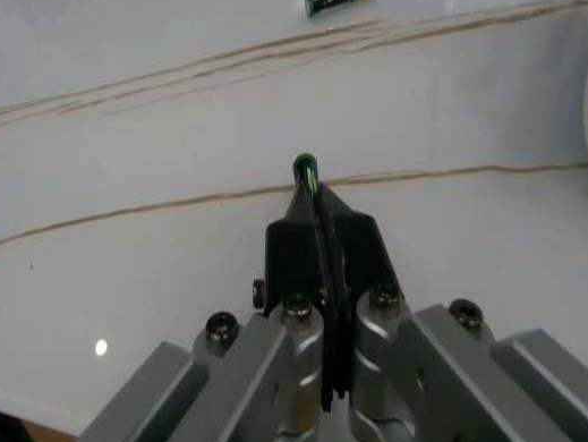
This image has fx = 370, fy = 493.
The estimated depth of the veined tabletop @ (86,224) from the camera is 0.15 metres.
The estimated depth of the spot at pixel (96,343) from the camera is 0.13 metres.
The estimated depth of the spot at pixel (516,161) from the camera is 0.15 metres.
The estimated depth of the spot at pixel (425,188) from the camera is 0.15 metres.
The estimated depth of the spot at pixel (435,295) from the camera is 0.13 metres.
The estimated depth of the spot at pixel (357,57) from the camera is 0.20 metres.
